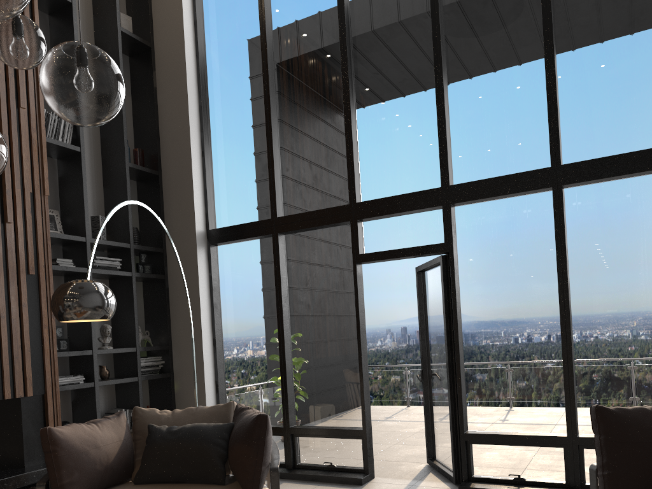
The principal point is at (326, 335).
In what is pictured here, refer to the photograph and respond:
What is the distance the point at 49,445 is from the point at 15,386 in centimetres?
116

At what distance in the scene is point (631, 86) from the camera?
4056 mm

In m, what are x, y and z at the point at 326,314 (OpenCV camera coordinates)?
(0.00, -0.20, 5.32)

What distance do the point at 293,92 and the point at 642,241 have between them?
3.39 m

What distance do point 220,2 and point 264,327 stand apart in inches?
135

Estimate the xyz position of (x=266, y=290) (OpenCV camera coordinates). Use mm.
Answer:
(-603, -451, 5645)

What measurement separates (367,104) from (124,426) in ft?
11.3

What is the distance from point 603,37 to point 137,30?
4.59m

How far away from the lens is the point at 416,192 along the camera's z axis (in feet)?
15.6

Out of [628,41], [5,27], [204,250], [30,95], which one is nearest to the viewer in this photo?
[5,27]

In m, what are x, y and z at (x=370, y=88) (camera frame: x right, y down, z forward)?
(0.40, -2.23, 5.04)

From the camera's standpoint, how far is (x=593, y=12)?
13.6ft

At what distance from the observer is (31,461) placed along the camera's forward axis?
435 cm

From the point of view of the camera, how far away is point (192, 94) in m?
5.78

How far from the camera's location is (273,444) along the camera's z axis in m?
3.75

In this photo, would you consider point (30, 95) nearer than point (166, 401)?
Yes

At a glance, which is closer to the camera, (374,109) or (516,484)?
(516,484)

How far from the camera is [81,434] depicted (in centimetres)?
353

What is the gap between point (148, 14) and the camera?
5895 mm

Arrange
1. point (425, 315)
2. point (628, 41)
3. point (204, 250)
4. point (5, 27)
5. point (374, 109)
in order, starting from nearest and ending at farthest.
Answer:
point (5, 27) < point (628, 41) < point (374, 109) < point (425, 315) < point (204, 250)

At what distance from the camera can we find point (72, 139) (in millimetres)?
5101

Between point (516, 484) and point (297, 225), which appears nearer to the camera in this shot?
point (516, 484)

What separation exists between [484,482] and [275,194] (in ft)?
10.7
